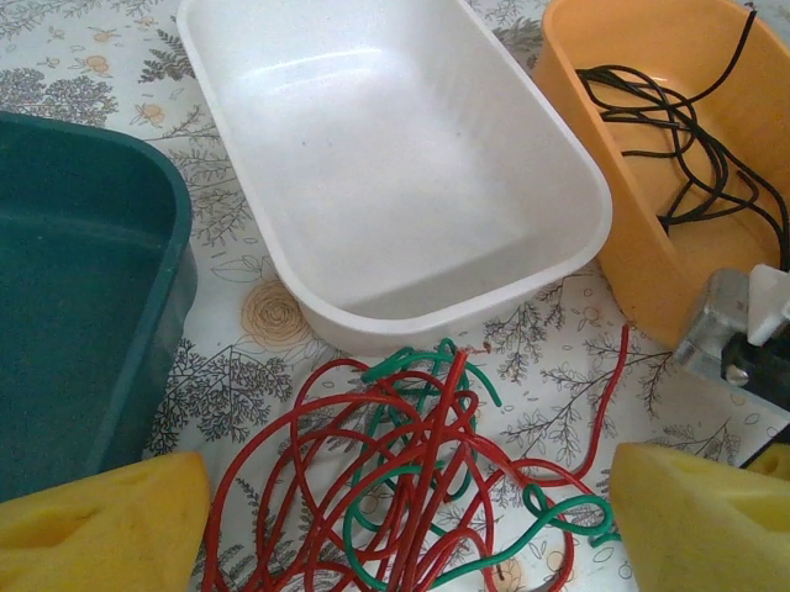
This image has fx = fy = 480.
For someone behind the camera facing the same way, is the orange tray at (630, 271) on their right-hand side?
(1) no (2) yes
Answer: 2
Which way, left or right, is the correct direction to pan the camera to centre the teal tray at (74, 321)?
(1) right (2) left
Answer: 2
